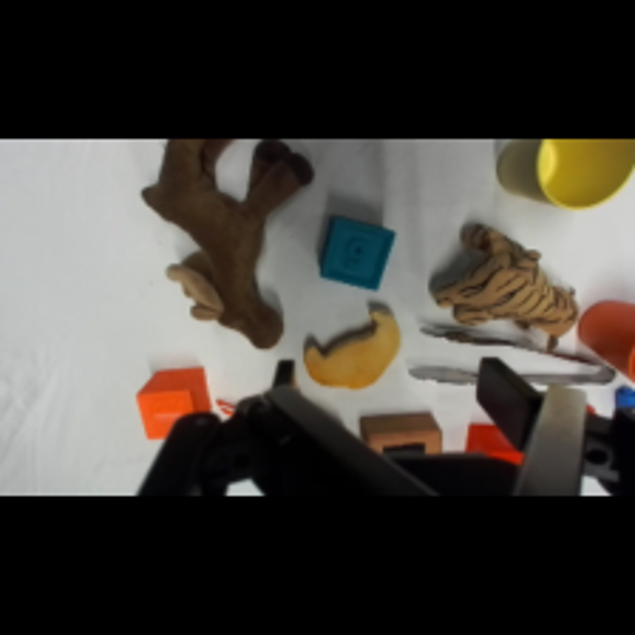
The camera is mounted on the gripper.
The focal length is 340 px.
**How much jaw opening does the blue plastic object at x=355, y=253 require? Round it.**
6 centimeters

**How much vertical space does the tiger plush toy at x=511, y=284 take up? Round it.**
8 centimeters

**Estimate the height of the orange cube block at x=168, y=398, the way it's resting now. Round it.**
5 centimeters

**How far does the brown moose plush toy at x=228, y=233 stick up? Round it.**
6 centimeters

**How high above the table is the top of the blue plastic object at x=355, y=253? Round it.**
5 centimeters

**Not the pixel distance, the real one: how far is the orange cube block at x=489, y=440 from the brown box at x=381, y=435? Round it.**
13 centimeters

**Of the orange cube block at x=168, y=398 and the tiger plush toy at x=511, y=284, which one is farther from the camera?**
the orange cube block

